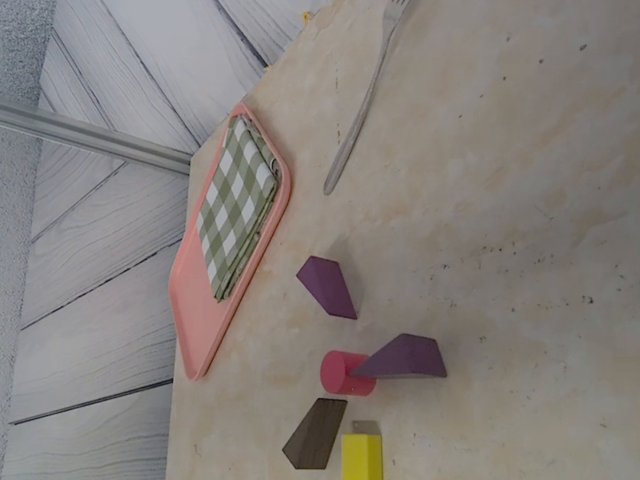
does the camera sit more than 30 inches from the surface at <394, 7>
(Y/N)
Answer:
N.
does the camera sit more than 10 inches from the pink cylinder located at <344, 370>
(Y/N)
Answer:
Y.
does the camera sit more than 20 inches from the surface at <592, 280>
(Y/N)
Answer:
N.
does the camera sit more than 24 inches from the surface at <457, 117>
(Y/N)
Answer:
N.
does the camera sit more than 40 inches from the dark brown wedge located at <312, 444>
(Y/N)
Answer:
N.
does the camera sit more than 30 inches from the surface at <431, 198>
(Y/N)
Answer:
N.
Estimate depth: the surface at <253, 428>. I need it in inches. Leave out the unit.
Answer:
19.7
